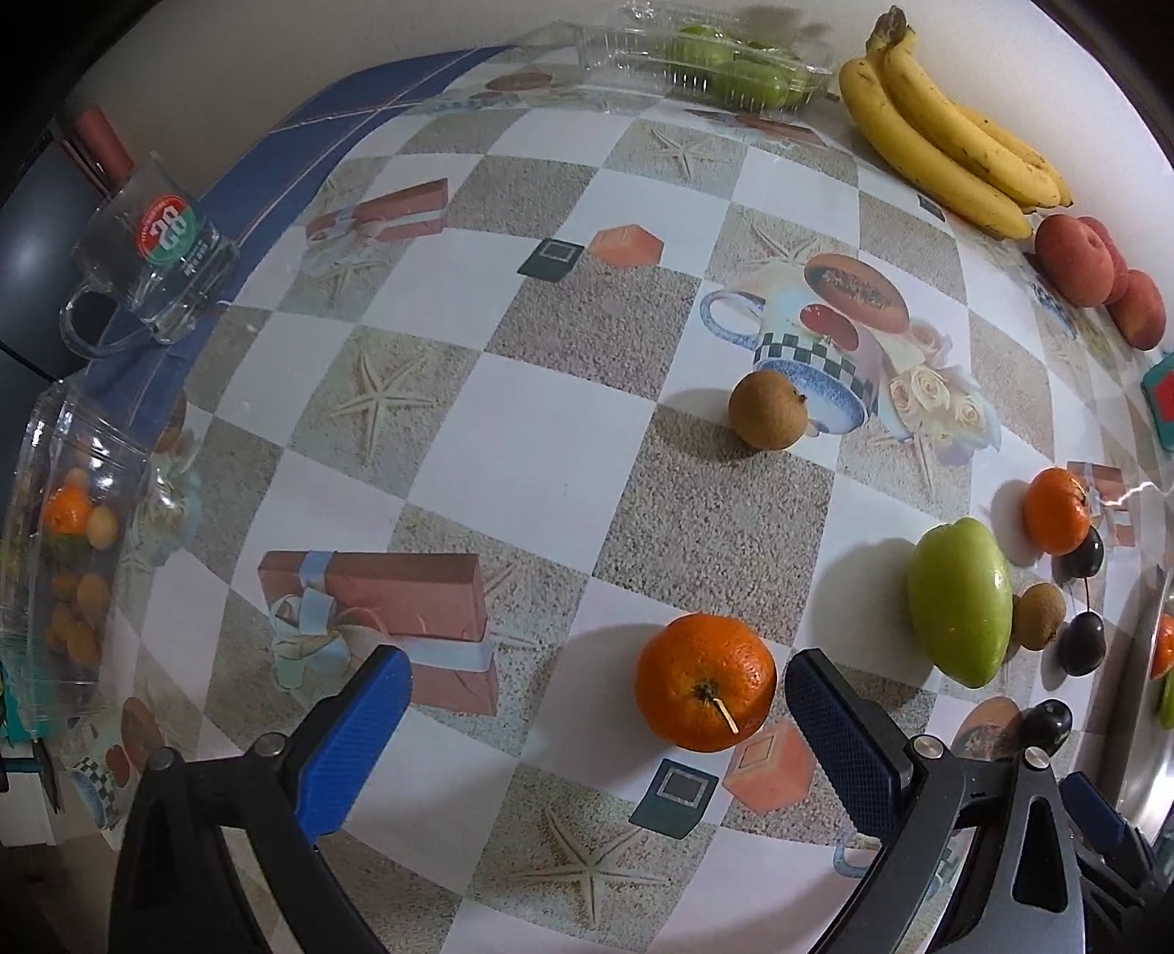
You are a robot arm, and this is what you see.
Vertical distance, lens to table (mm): 132
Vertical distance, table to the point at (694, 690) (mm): 28
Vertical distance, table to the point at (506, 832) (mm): 0
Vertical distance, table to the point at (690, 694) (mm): 27
